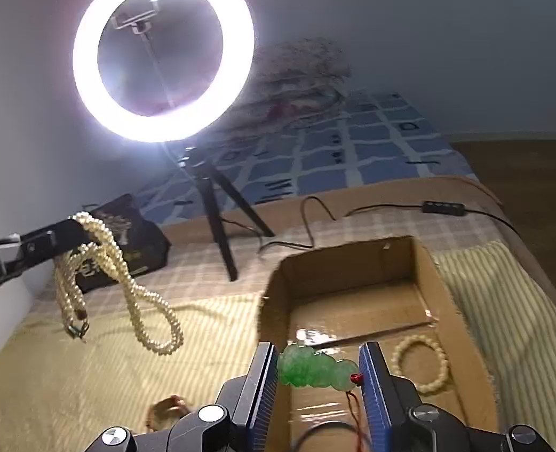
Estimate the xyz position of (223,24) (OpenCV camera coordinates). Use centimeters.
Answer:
(-7.3, -24.7, 34.5)

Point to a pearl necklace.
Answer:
(122, 280)

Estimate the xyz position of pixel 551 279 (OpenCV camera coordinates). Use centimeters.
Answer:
(75.1, 12.6, 66.8)

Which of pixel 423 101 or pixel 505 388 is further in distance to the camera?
pixel 423 101

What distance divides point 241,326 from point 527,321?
0.331 meters

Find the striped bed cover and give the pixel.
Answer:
(58, 382)

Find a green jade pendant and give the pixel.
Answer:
[315,366]

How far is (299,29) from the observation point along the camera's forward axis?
1.384 meters

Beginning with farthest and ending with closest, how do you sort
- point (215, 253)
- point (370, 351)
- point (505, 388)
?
point (215, 253) → point (505, 388) → point (370, 351)

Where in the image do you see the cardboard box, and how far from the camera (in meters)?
[447, 323], 0.260 meters

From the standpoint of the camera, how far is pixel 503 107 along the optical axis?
137.8 centimetres

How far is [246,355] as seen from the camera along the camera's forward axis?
34.6cm

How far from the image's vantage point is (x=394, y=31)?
131.7 cm

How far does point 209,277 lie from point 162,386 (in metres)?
0.198

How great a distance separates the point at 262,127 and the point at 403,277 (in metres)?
0.945

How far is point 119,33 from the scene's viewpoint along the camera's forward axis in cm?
35.0

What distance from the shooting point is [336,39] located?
1387mm

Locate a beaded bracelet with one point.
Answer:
(421,363)

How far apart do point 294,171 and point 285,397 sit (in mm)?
628

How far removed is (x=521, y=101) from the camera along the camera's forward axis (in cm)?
133.0

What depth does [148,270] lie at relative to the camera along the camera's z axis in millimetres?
563

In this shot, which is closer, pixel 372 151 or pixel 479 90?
pixel 372 151
